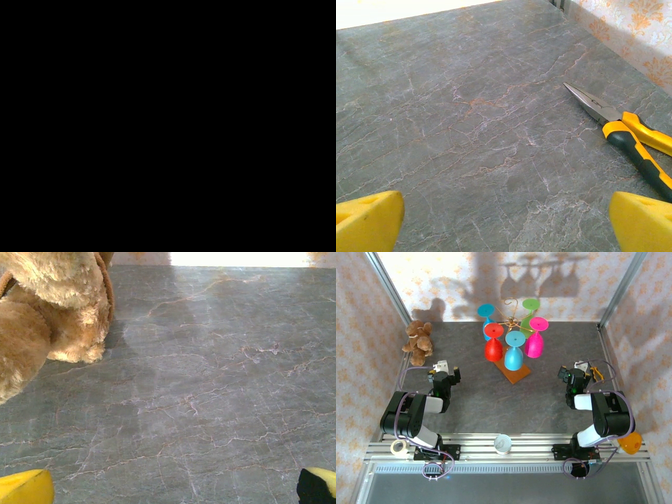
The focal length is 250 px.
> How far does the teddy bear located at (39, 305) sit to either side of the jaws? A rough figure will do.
That's 112 mm to the left.
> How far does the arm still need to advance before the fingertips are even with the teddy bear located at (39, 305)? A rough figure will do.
It's 145 mm.
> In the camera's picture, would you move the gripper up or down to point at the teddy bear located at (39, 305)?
Move up in the image.
